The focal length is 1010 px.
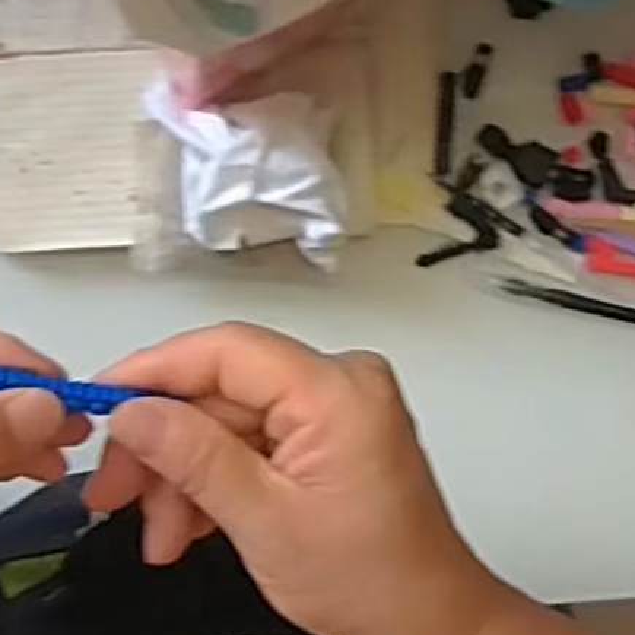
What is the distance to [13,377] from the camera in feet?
0.884

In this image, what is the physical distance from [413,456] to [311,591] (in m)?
0.046

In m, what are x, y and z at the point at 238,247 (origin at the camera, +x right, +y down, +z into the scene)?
(-0.034, -0.030, 0.442)

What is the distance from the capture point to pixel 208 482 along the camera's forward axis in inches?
10.80

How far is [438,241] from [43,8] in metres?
0.212

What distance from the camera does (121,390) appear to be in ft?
0.915

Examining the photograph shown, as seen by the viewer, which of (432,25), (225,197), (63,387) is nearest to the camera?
(63,387)

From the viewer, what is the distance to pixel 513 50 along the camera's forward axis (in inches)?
18.84

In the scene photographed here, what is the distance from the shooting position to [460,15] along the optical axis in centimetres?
47.5

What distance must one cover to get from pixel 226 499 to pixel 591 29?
0.319 meters

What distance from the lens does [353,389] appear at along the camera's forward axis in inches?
10.64

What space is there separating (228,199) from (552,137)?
0.163 metres

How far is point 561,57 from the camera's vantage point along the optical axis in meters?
0.480

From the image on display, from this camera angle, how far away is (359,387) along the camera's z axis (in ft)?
0.887

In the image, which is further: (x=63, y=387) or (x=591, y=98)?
(x=591, y=98)

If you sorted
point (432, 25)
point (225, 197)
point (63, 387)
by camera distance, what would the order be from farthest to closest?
point (432, 25) > point (225, 197) > point (63, 387)

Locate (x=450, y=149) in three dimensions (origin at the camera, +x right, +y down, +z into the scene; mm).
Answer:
(63, -80, 481)

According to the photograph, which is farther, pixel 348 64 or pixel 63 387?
pixel 348 64

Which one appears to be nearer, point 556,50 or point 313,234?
point 313,234

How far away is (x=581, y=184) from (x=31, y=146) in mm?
256

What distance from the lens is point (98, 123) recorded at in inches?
18.19

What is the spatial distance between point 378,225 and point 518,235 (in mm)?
69

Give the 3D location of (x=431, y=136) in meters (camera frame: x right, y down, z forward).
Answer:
(0.054, -0.086, 0.481)
